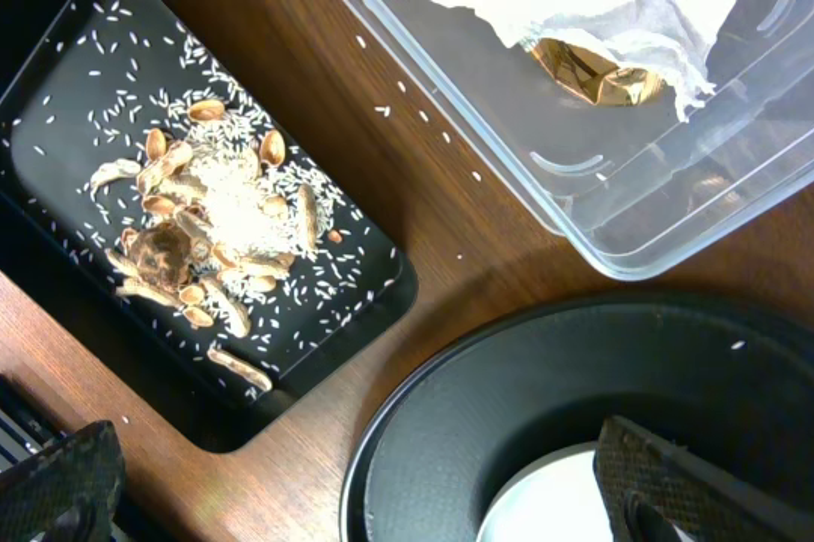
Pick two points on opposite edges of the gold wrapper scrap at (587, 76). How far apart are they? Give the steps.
Physical size ≈ 5.9 cm
Endpoints: (535, 58), (650, 98)
Apparent size = √((650 − 535)² + (98 − 58)²) = 122 px
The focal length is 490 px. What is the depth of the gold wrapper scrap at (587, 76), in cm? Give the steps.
Depth = focal length × physical size ÷ apparent size = 490 × 5.9 ÷ 122 = 23.7 cm
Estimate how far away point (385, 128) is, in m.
0.28
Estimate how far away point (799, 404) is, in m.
0.30
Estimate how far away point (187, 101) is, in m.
0.29
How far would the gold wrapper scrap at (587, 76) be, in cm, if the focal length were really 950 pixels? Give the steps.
Depth = focal length × physical size ÷ apparent size = 950 × 5.9 ÷ 122 = 45.9 cm
